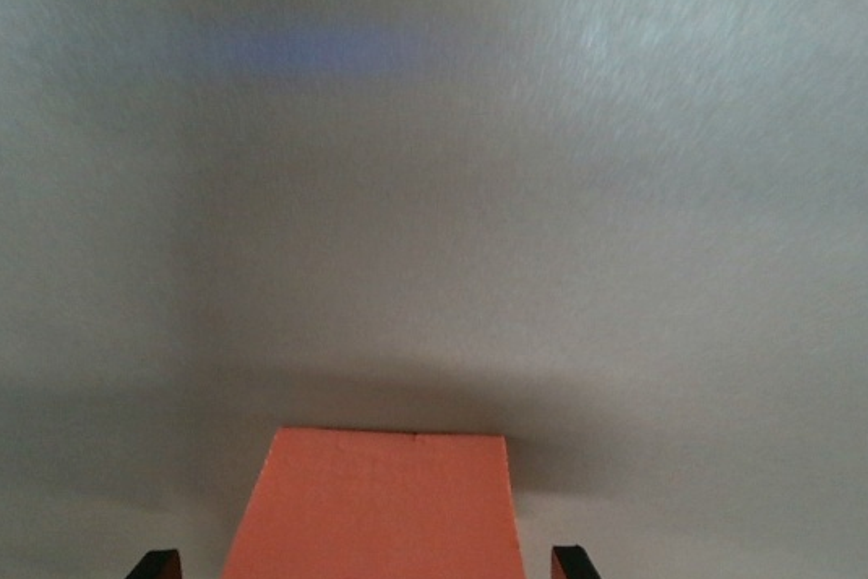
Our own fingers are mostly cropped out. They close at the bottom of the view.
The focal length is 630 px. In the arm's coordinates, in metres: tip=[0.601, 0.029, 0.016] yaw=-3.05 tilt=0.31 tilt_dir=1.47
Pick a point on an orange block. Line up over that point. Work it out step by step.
Orange block: pixel (369, 574)
Going straight down, the gripper lands at: (368, 560)
Error right in the image ≈ 0.005 m
Error up in the image ≈ 0.029 m, after correcting for the viewing angle (in raw pixels, the point is below the landing spot)
Image right, in the arm's axes = (cos(yaw), sin(yaw)) = (cos(-3.05), sin(-3.05)) = (-0.996, -0.091)
Image up, in the arm's axes = (-sin(yaw), cos(yaw)) = (0.091, -0.996)
Move = error right × image right + error up × image up = 0.005 × (-0.996, -0.091) + 0.029 × (0.091, -0.996) = (-0.002, -0.029) m
Target = tip + move = (0.601, 0.029) + (-0.002, -0.029) = (0.599, 0.000) m
Length of the move = √((-0.002)² + (-0.029)²) = 0.029 m
Lined up to begin with (within 0.02 m)? 0.029 ≥ 0.02, so no
